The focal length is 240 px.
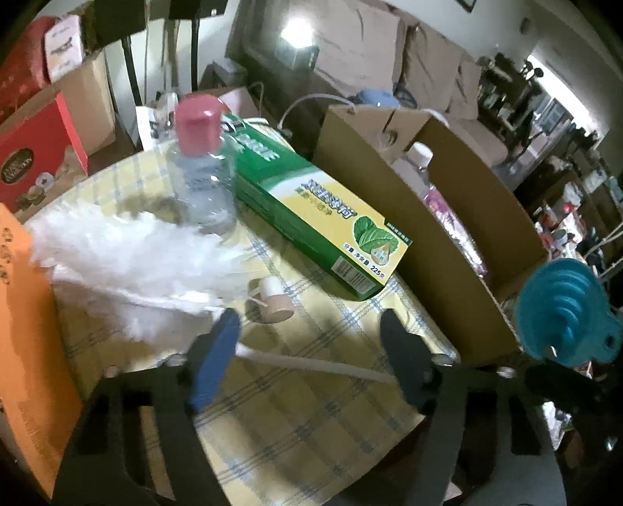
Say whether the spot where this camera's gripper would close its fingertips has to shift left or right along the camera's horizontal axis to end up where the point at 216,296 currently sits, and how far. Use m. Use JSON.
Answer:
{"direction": "left", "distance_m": 0.059}

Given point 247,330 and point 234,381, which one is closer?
point 234,381

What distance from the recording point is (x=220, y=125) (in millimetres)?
115

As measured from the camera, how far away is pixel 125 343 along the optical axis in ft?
0.45

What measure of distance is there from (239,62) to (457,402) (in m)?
1.03

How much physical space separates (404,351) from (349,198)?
0.462 ft

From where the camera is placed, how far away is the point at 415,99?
992 mm

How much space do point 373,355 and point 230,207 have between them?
0.16 meters

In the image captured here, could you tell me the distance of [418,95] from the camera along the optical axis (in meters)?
0.98

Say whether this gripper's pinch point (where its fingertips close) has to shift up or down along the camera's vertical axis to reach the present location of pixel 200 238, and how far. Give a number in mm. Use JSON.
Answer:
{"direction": "up", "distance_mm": 43}

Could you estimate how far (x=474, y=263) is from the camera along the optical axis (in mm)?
341

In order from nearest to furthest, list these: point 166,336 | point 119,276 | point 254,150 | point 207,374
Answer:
point 207,374, point 119,276, point 166,336, point 254,150

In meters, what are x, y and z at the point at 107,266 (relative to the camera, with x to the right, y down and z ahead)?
(-0.124, 0.010, 0.109)

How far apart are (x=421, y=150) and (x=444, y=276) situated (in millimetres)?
156

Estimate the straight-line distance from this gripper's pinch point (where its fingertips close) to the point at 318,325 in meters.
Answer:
0.06

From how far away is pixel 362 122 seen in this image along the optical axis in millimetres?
299

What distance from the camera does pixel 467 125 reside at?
1.23 meters

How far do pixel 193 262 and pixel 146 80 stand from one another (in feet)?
3.25

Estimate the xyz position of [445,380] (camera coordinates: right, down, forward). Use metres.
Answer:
(0.044, 0.042, 0.061)

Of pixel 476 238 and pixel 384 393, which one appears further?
pixel 476 238

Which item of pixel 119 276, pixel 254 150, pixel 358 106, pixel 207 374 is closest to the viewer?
pixel 207 374

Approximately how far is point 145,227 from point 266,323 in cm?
11.1

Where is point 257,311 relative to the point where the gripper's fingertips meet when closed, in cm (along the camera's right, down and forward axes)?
(-4.0, 1.2, 4.8)

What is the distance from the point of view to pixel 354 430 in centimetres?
14.4

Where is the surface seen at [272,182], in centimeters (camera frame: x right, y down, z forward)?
(-3.0, -5.5, 18.8)

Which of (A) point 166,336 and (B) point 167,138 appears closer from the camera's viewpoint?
(A) point 166,336

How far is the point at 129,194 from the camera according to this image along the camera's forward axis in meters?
0.20
